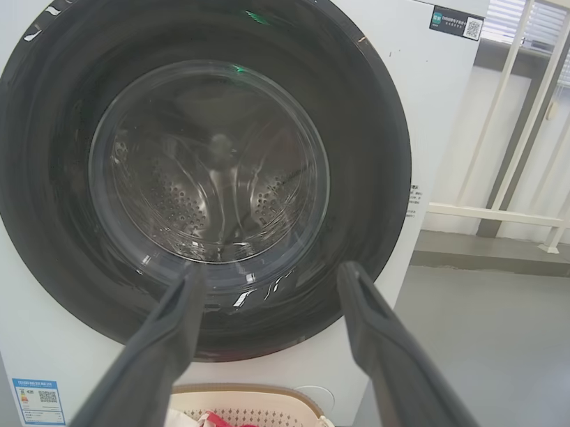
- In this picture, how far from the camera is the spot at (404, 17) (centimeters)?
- 37.4 cm
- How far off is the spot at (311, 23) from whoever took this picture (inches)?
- 12.9 in
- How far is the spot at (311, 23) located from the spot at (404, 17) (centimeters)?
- 11.9 cm
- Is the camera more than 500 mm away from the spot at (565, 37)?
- Yes
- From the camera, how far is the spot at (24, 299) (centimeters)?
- 42.6 cm
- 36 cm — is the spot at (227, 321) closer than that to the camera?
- No
